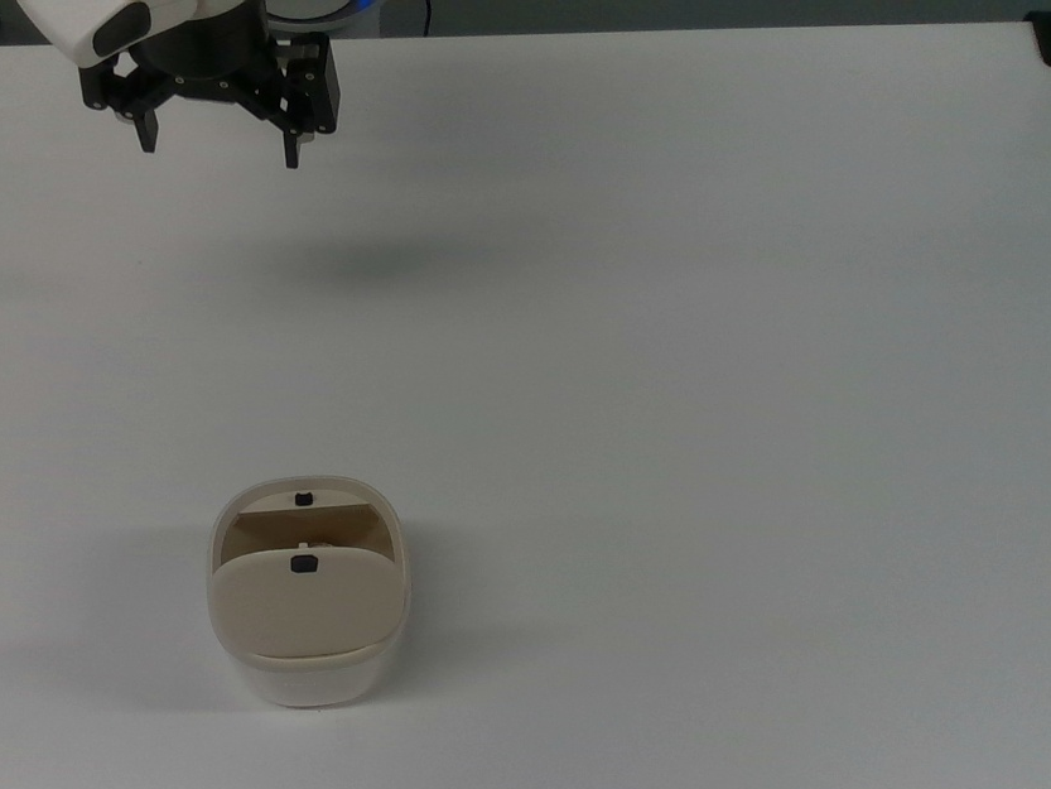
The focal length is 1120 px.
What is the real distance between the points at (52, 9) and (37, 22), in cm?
1.3
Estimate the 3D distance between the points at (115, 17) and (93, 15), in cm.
1.1
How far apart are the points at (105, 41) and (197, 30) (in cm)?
5.7
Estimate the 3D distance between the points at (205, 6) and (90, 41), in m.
0.06
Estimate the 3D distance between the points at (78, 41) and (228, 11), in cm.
8.5
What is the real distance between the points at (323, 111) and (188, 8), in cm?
13.1
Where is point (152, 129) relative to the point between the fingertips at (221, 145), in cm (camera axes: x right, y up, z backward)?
-4.3, 0.8, 1.0
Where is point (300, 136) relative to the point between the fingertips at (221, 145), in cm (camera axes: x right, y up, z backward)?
5.4, -0.2, 2.8
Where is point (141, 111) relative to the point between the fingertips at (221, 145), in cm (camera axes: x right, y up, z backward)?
-4.1, 0.8, 4.5
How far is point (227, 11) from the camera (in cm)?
57.4
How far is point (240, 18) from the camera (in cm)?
58.6
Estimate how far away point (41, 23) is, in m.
0.53
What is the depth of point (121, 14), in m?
0.53
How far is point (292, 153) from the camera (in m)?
0.71
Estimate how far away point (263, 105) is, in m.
0.66
